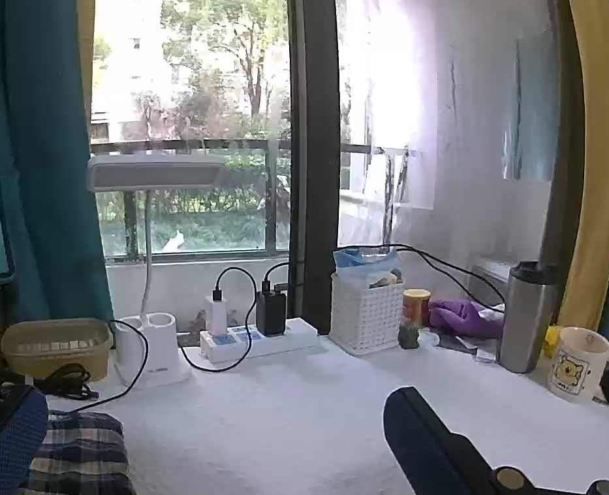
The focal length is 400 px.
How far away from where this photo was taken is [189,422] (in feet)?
1.414

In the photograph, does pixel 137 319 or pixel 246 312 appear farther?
pixel 246 312

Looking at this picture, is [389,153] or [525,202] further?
[525,202]

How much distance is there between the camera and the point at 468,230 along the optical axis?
868 millimetres

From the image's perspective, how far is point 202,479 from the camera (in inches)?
13.41

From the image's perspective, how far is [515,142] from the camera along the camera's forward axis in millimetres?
854

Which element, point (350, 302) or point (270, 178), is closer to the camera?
point (350, 302)

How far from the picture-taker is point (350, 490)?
347mm

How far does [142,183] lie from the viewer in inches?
15.85

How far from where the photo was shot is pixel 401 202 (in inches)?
31.19

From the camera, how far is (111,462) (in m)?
0.304

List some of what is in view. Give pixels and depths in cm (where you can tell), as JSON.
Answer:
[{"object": "power strip", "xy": [259, 337], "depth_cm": 62.9}, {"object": "desk lamp", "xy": [154, 173], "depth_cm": 40.2}, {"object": "mug", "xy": [579, 364]}, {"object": "steel tumbler", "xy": [527, 317], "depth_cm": 54.6}, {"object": "wicker tray", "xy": [57, 343], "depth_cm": 46.4}, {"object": "white basket", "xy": [367, 311], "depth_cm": 62.2}]

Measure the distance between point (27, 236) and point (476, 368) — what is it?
73.5cm

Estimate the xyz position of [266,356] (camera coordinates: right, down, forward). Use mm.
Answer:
(-57, 171, 618)

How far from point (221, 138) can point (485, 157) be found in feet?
1.916

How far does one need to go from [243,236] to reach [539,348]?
561 millimetres

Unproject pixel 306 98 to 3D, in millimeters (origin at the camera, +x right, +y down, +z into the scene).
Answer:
(12, -256, 662)

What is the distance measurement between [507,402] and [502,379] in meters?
0.065
